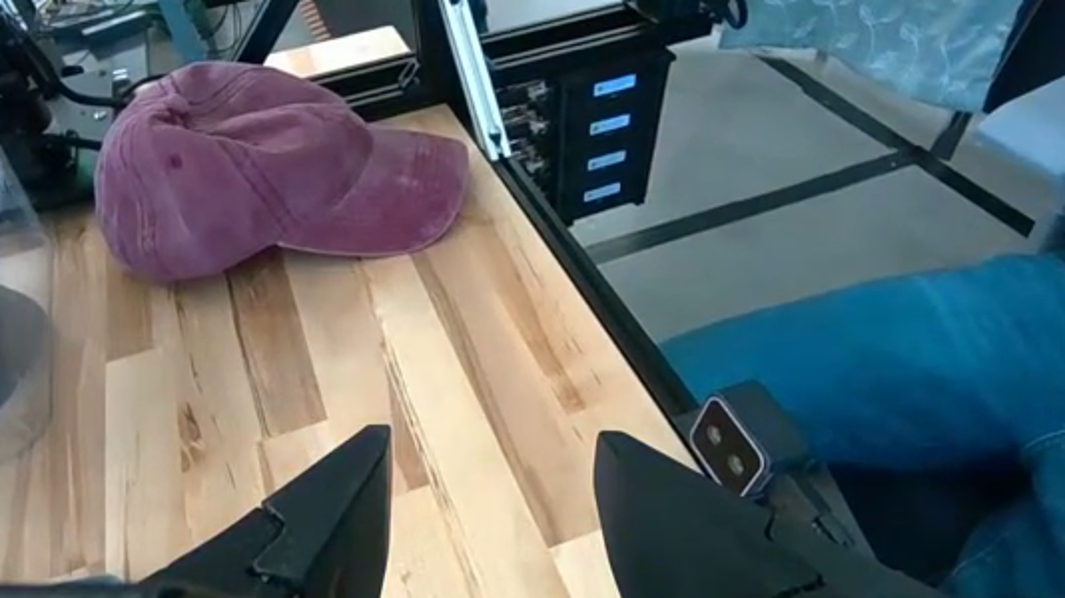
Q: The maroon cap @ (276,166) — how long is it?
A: 0.26 metres
